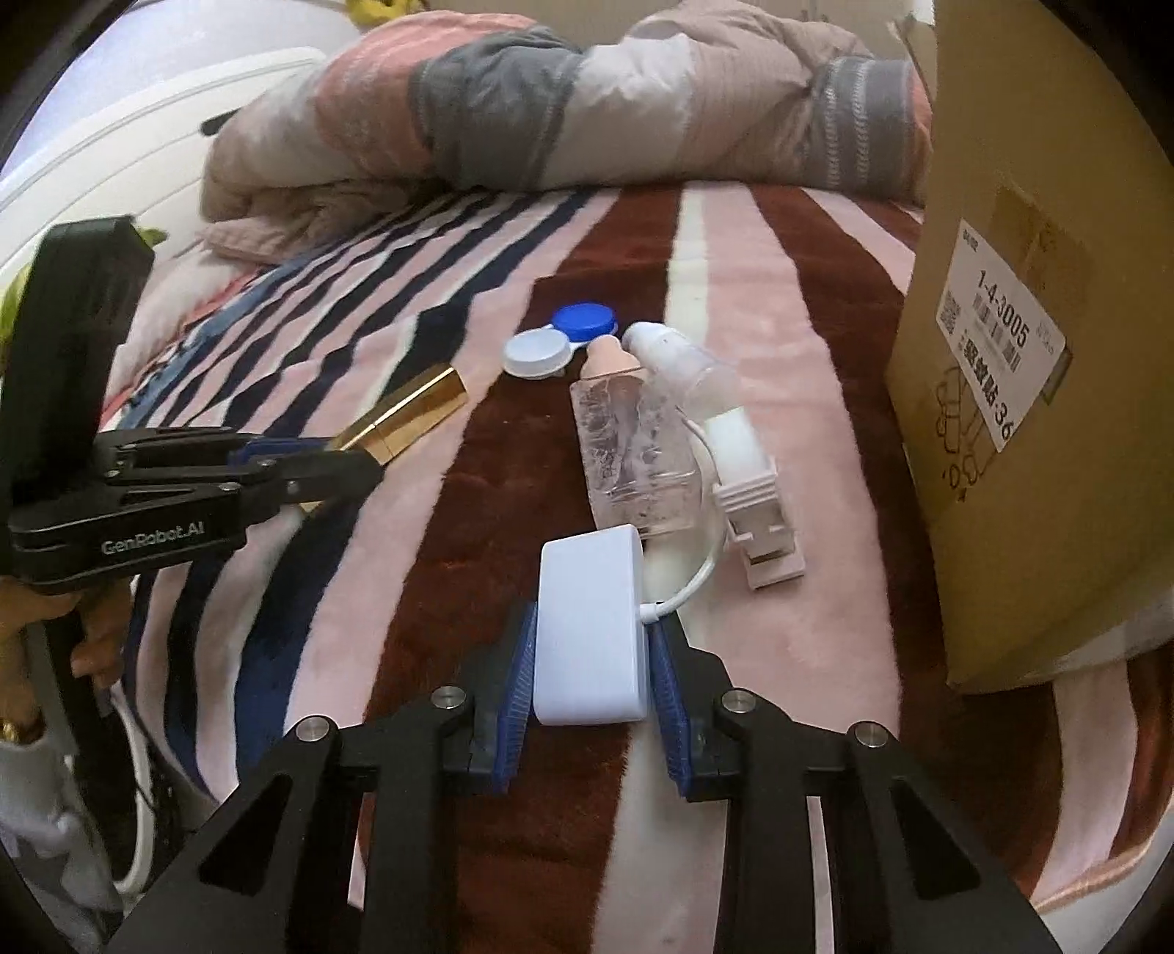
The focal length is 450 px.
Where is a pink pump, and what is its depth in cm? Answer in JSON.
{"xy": [635, 448], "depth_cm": 13.6}
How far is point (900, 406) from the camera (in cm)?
14.7
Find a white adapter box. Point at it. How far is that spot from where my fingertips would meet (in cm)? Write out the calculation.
Where the fingertips would meet: at (588, 625), depth ≈ 12.9 cm
White adapter box: at (592, 632), depth ≈ 10.7 cm
Forward = object depth − fingertip depth = 10.7 − 12.9 = -2.2 cm
Right of the fingertips ≈ 0.1 cm
Down from the fingertips ≈ -0.4 cm
Straight-line distance = √(forward² + right² + down²) = √((-2.2)² + 0.1² + (-0.4)²) = 2.2 cm
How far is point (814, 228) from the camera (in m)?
0.30
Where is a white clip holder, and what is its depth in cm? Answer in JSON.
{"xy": [748, 508], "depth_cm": 10.1}
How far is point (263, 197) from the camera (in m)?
0.47
